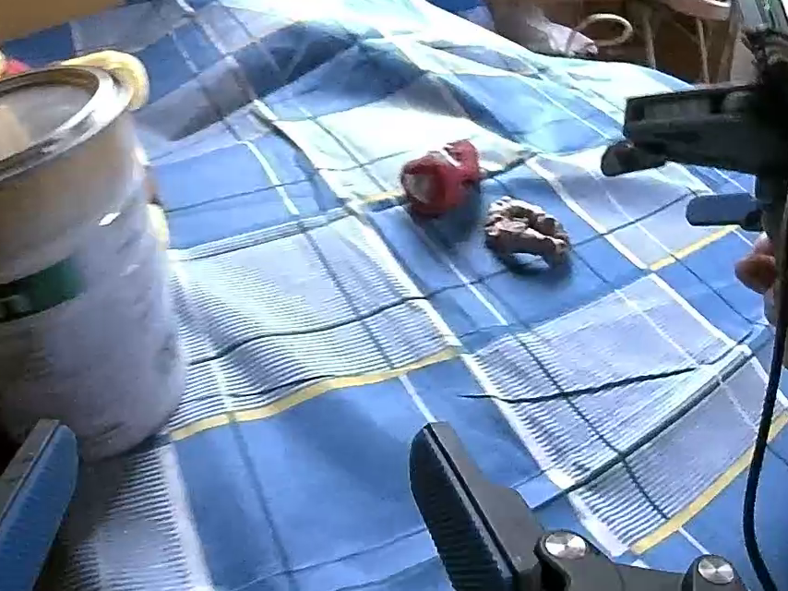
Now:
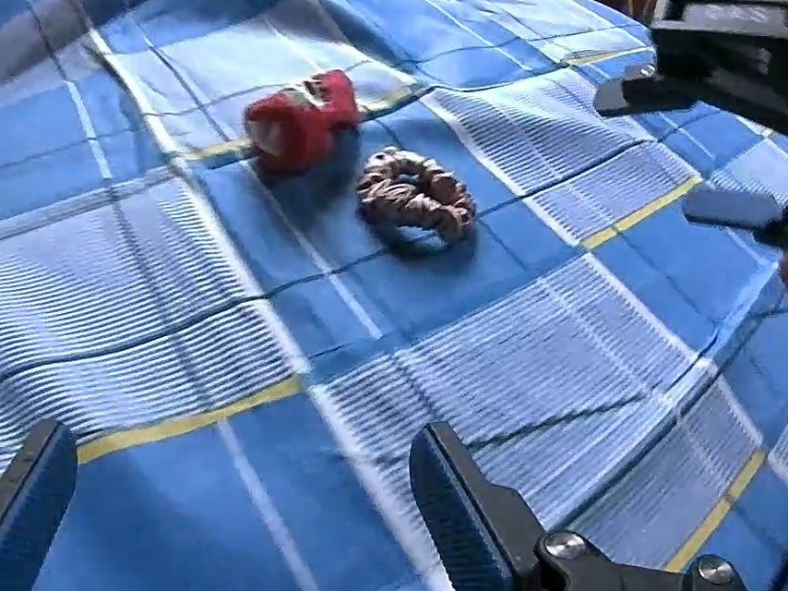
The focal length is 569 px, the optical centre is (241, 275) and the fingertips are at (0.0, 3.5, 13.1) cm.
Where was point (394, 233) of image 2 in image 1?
[511, 258]
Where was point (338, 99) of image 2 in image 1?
[468, 161]
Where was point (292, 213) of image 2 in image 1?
[438, 243]
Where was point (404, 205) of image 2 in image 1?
[520, 236]
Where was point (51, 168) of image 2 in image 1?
[246, 205]
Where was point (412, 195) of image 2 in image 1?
[525, 229]
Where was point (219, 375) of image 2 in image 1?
[397, 346]
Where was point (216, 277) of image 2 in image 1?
[389, 283]
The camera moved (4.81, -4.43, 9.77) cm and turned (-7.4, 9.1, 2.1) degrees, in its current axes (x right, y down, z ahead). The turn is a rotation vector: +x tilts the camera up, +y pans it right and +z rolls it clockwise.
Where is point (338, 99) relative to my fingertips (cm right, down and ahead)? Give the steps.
Same point in image 1: (468, 161)
Lens distortion: too large to triangulate
Estimated depth ≈ 30.9 cm
Right of the camera ≈ 5.5 cm
Down from the camera ≈ -10.0 cm
Offset = (right, down, depth) − fingertips = (5.5, -10.0, 30.9) − (0.0, 3.5, 13.1) = (5.5, -13.5, 17.8) cm
Between the fingers? no
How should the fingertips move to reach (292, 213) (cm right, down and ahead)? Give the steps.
Same point in image 1: (438, 243)
Lens distortion: too large to triangulate
Estimated depth ≈ 29.3 cm
Right of the camera = (x − centre x) × depth / focal length = (292 − 241) × 29.3 / 569 = 2.6 cm
Down from the camera = (y − centre y) × depth / focal length = (213 − 275) × 29.3 / 569 = -3.2 cm
Offset = (right, down, depth) − fingertips = (2.6, -3.2, 29.3) − (0.0, 3.5, 13.1) = (2.6, -6.7, 16.2) cm
Between the fingers? no
